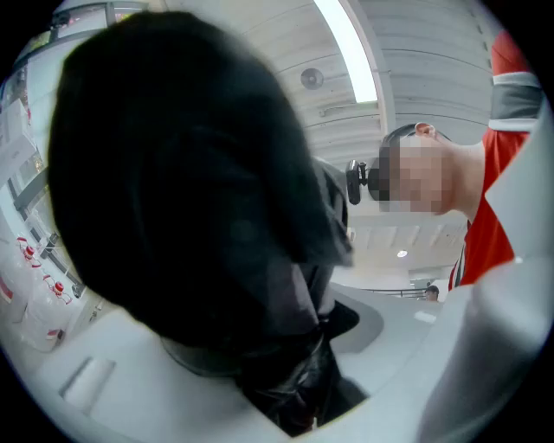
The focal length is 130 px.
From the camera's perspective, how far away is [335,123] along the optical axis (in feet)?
3.92

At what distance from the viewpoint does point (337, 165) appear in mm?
1526

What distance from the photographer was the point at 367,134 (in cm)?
113.0

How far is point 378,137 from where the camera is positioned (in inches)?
43.03

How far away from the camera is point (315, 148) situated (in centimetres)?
148.2

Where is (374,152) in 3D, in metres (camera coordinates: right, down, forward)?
(1.152, -0.796, 1.220)

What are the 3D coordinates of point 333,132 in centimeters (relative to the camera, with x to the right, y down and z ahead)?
(66.4, -101.3, 127.3)

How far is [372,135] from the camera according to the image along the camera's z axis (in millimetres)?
1110

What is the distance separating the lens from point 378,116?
95.4 cm

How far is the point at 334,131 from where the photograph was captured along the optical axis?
126.5 centimetres

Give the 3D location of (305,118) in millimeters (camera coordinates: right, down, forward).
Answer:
(337, -1182, 1279)

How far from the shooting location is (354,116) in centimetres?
106.6
